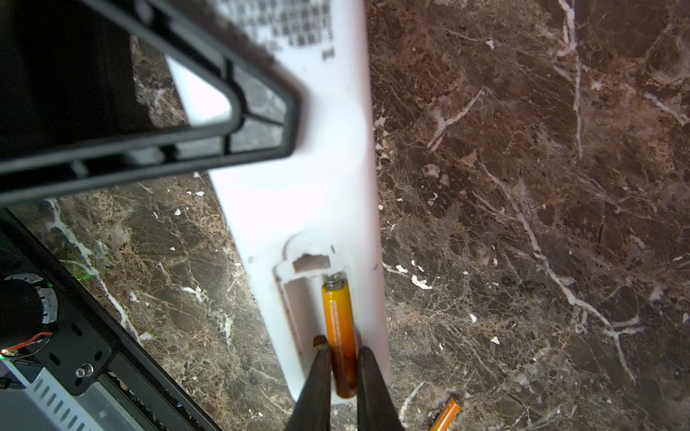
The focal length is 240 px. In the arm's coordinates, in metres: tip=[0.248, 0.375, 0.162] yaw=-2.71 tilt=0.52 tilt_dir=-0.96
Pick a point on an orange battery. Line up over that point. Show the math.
Orange battery: at (334, 291)
Where the gripper would land: (339, 361)
Error right in the image: about 0.000 m
Error up in the image: about 0.028 m
Image right, in the arm's axes = (cos(yaw), sin(yaw)) = (cos(-2.71), sin(-2.71)) = (-0.908, -0.418)
Image up, in the arm's axes = (-sin(yaw), cos(yaw)) = (0.418, -0.908)
Move = error right * image right + error up * image up = 0.000 * (-0.908, -0.418) + 0.028 * (0.418, -0.908) = (0.012, -0.025) m
New position = tip + move = (0.248, 0.375) + (0.012, -0.025) = (0.260, 0.350) m
Length of the move = sqrt(0.012^2 + (-0.025)^2) = 0.028 m
Lined up already (within 0.02 m)? 0.028 >= 0.02, so no
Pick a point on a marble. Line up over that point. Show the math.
Marble: at (533, 99)
Where the gripper would land: (339, 361)
Error right in the image: about 0.166 m
Error up in the image: about 0.162 m
Image right, in the arm's axes = (cos(yaw), sin(yaw)) = (cos(-2.71), sin(-2.71)) = (-0.908, -0.418)
Image up, in the arm's axes = (-sin(yaw), cos(yaw)) = (0.418, -0.908)
Move = error right * image right + error up * image up = 0.166 * (-0.908, -0.418) + 0.162 * (0.418, -0.908) = (-0.083, -0.216) m
New position = tip + move = (0.248, 0.375) + (-0.083, -0.216) = (0.165, 0.159) m
Length of the move = sqrt((-0.083)^2 + (-0.216)^2) = 0.231 m
Lined up already (within 0.02 m)? 0.231 >= 0.02, so no
